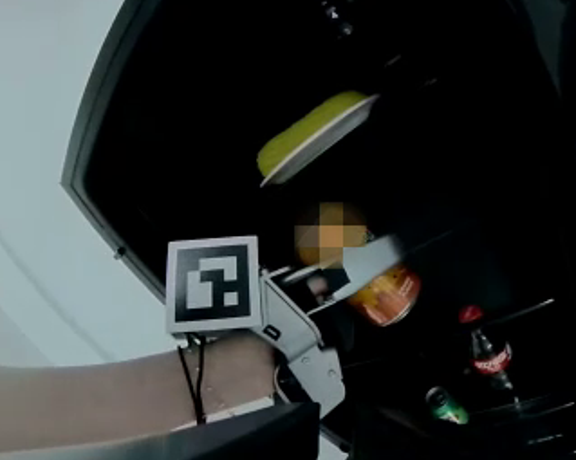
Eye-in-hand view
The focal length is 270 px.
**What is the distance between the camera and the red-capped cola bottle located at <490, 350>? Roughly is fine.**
27cm

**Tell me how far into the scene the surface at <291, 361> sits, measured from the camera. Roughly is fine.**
18cm

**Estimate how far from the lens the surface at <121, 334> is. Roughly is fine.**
59cm

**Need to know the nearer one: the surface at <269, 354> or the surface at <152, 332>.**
the surface at <269, 354>

